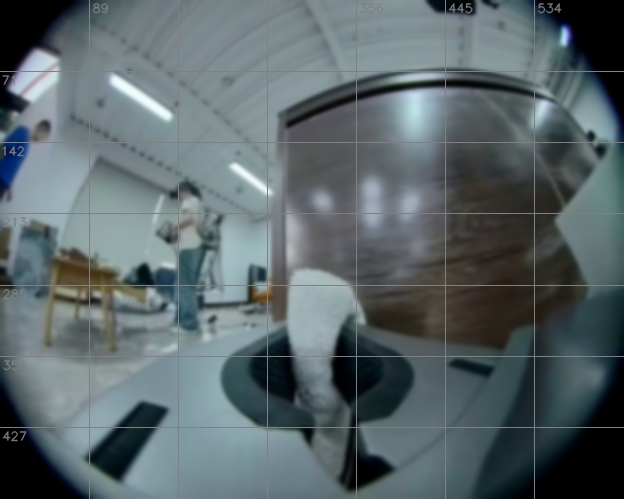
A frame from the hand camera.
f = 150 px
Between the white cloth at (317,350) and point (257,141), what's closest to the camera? white cloth at (317,350)
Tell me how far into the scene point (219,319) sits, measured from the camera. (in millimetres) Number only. 1824
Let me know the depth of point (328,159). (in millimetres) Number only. 177
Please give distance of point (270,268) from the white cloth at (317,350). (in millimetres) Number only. 4733
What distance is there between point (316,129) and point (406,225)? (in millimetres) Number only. 203
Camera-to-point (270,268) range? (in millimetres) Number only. 4565
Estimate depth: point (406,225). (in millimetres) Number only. 125
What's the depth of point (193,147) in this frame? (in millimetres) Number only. 2192
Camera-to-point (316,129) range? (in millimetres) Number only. 202
